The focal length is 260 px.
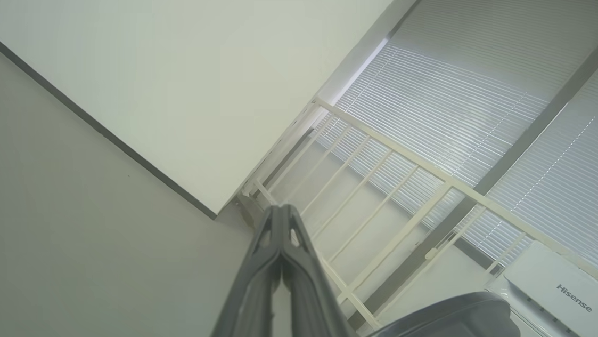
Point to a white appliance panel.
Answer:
(543, 278)

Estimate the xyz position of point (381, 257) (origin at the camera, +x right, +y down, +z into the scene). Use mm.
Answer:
(415, 446, 1281)

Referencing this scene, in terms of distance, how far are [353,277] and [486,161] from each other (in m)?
0.884

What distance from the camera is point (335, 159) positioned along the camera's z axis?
5.211 ft

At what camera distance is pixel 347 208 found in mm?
1458

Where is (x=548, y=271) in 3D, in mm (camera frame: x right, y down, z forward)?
(441, 181, 440)

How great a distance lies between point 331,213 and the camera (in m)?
1.479

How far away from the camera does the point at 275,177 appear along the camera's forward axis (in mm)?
1759

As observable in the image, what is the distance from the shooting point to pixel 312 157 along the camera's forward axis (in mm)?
1664

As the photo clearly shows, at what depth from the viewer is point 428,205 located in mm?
1299

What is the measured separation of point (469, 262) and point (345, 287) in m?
0.593

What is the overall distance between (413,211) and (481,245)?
0.325 metres

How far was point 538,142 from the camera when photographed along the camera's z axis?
123.9 centimetres

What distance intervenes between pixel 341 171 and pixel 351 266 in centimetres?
53.6

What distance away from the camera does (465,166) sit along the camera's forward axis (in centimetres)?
133.5
